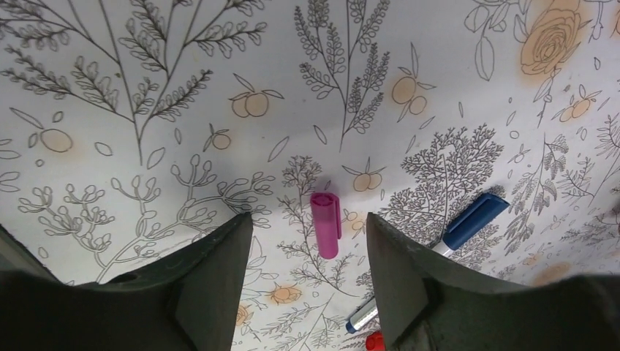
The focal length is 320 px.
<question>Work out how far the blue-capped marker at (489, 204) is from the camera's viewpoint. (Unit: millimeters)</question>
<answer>180 mm</answer>
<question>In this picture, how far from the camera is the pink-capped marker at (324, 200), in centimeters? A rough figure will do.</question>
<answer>15 cm</answer>
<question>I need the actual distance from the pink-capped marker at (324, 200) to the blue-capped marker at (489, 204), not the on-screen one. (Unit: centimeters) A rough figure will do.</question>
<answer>10 cm</answer>
